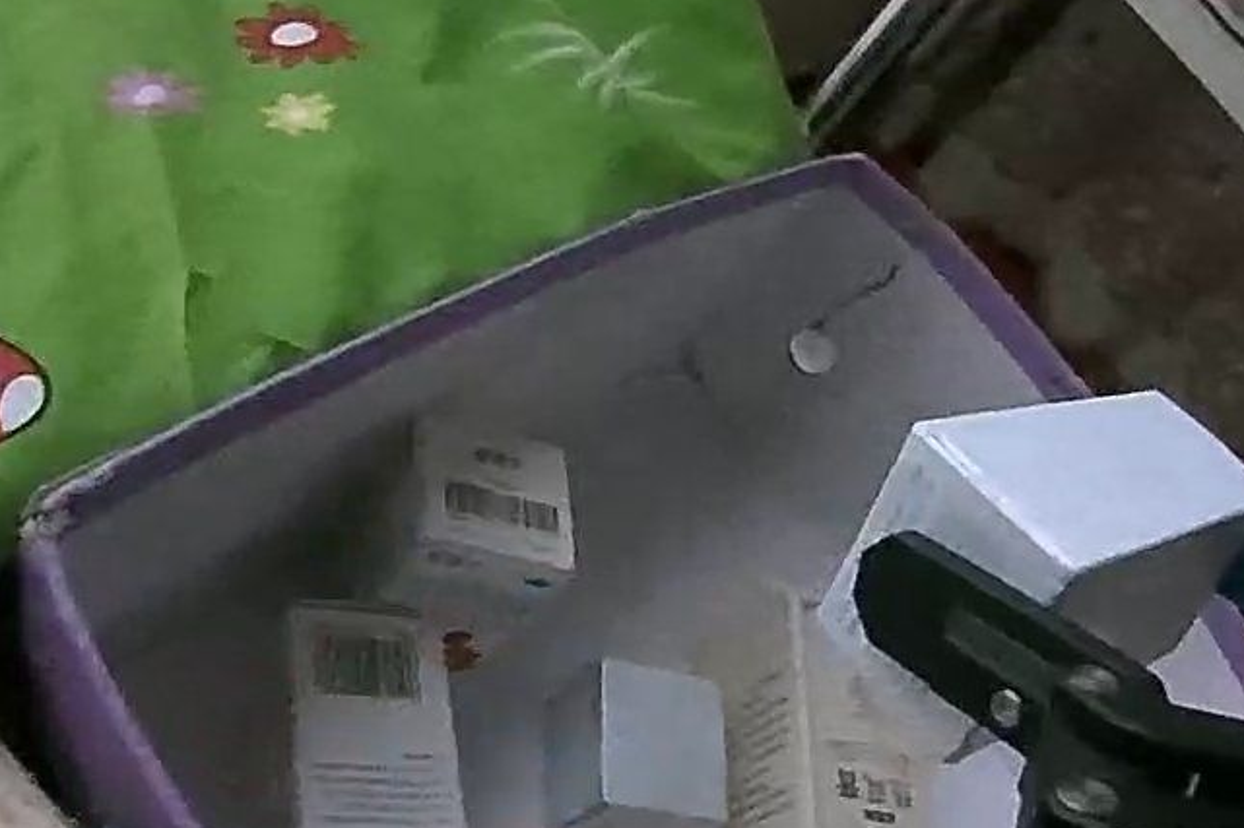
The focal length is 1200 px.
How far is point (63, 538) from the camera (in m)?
0.19
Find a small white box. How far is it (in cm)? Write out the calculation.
Position in the image: (629, 737)
Opposite edges: (546, 754), (722, 754)
Span in the image = 722 - 546 = 176 px
Real span ≈ 4.9 cm
Depth = focal length × real span / span in the image = 1200 × 4.9 / 176 = 33.4 cm
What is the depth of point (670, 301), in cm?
37.1
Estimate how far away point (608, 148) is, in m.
0.30
